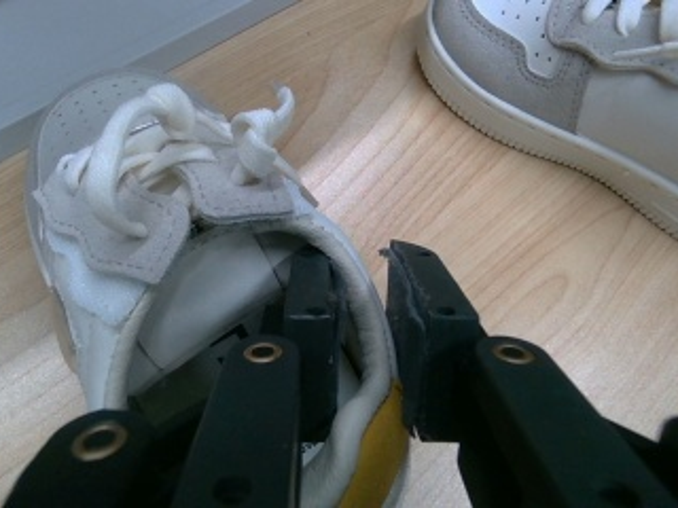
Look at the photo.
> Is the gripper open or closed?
It is open, with a gap between its jaws.
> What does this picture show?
A black gripper reaches around the collar of a pale lace-up sneaker on a light wood-grain surface, with another pale sneaker partly in view at the upper right.
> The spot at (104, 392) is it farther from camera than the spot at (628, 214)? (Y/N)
N
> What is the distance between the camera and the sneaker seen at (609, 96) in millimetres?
158 millimetres
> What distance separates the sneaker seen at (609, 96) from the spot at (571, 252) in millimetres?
56 millimetres
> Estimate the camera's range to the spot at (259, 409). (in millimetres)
60 millimetres
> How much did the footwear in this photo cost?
The photo doesn't show the price, so I can't tell.
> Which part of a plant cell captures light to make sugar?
The chloroplast
